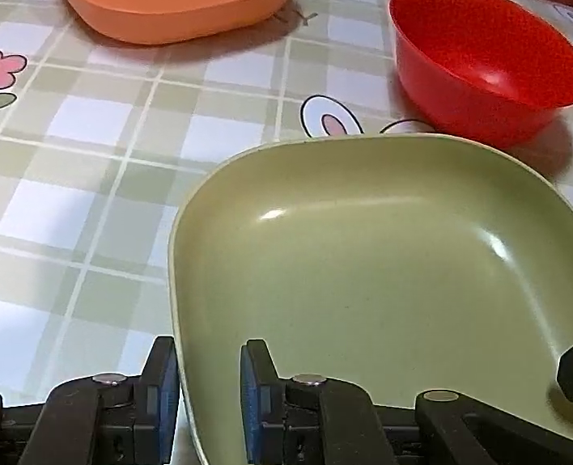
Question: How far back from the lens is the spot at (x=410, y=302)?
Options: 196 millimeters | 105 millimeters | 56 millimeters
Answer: 196 millimeters

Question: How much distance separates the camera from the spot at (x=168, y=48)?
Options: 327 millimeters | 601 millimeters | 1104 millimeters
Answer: 327 millimeters

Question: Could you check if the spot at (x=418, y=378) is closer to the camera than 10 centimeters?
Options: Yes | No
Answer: No

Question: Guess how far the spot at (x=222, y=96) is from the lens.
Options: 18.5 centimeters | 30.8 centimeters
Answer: 30.8 centimeters

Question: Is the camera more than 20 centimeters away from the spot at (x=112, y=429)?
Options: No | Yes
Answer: No

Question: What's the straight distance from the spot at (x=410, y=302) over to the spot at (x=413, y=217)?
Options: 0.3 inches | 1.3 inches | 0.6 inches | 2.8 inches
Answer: 1.3 inches

